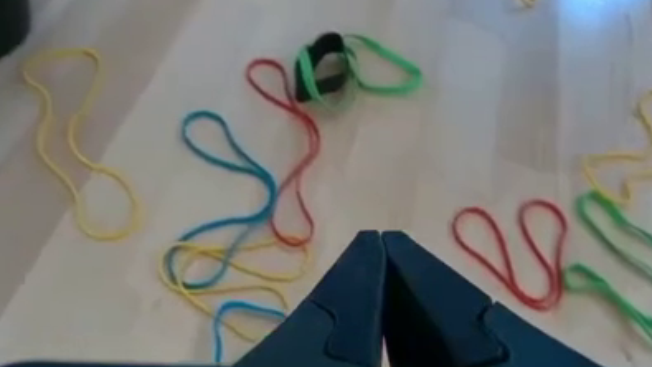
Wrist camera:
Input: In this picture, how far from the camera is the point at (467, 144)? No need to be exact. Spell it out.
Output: Three hundred sixty-eight millimetres
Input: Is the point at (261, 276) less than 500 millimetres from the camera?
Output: Yes
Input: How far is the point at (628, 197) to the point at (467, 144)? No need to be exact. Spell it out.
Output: One hundred sixteen millimetres
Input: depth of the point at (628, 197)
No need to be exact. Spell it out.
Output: Three hundred seventy-one millimetres
